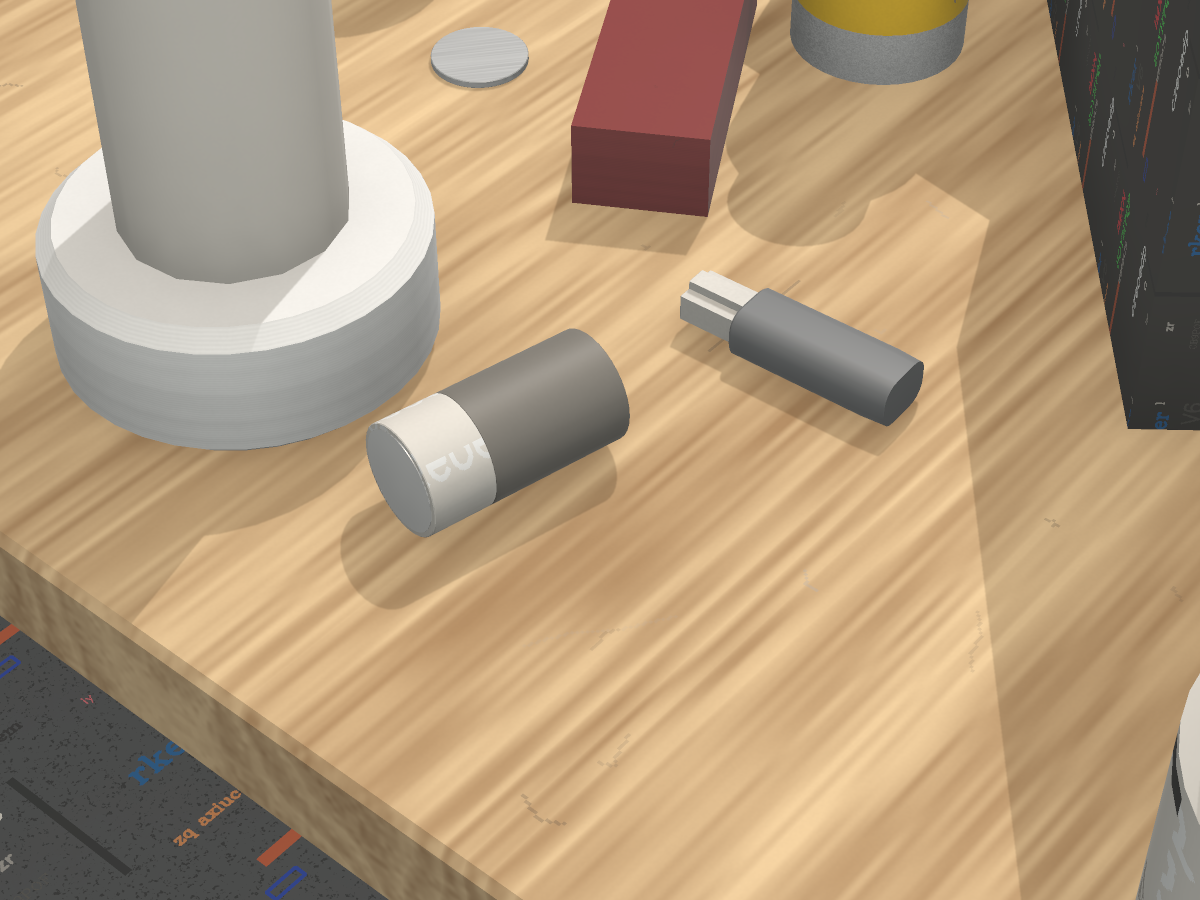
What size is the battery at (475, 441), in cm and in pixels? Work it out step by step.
Physical span ≈ 5.5 cm
Endpoints: (380, 490), (617, 371)
Span in the image = sqrt((617 - 380)^2 + (490 - 371)^2) = 265 px
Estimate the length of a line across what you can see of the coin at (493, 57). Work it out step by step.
Physical span ≈ 2.5 cm
Endpoints: (431, 57), (528, 57)
Span in the image = 528 - 431 = 97 px
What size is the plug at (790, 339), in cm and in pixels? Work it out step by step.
Physical span ≈ 5.8 cm
Endpoints: (687, 290), (914, 399)
Span in the image = sqrt((914 - 687)^2 + (399 - 290)^2) = 252 px
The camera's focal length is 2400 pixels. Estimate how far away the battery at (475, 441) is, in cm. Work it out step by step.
Distance = focal length * physical span / span in the image = 2400 * 5.5 / 265 = 49.8 cm
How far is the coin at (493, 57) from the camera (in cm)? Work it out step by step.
Distance = focal length * physical span / span in the image = 2400 * 2.5 / 97 = 61.9 cm
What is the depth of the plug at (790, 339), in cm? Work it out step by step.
Distance = focal length * physical span / span in the image = 2400 * 5.8 / 252 = 55.2 cm
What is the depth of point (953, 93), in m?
0.614
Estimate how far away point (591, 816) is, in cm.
44.6
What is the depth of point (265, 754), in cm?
46.8
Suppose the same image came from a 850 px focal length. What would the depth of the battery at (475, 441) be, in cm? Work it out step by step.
Distance = focal length * physical span / span in the image = 850 * 5.5 / 265 = 17.6 cm
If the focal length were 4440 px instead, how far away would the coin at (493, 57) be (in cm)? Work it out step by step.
Distance = focal length * physical span / span in the image = 4440 * 2.5 / 97 = 114.4 cm
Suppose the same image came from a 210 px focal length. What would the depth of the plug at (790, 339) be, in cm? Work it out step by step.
Distance = focal length * physical span / span in the image = 210 * 5.8 / 252 = 4.8 cm
